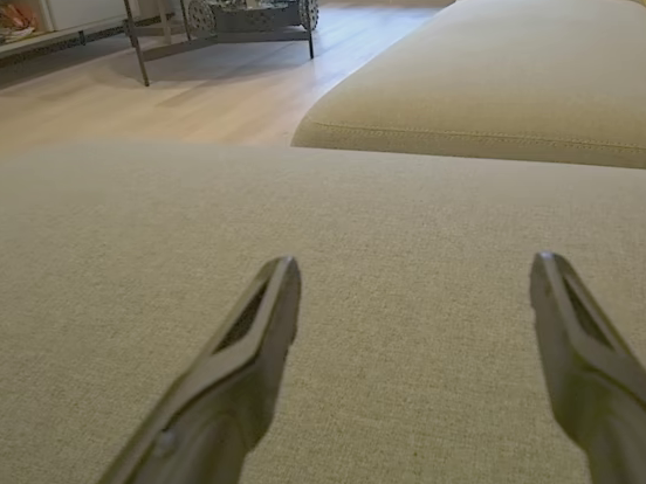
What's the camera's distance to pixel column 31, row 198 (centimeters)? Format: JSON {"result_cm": 51.5}
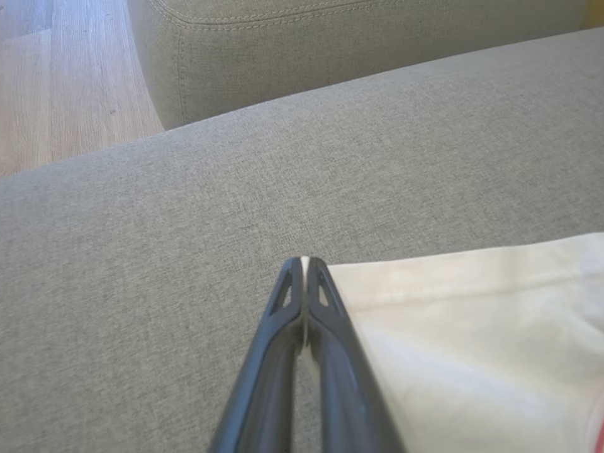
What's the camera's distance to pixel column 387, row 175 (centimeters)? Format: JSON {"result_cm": 16.1}
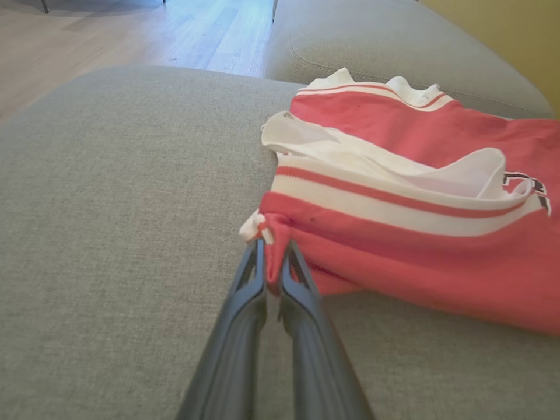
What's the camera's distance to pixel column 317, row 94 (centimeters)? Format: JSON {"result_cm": 26.6}
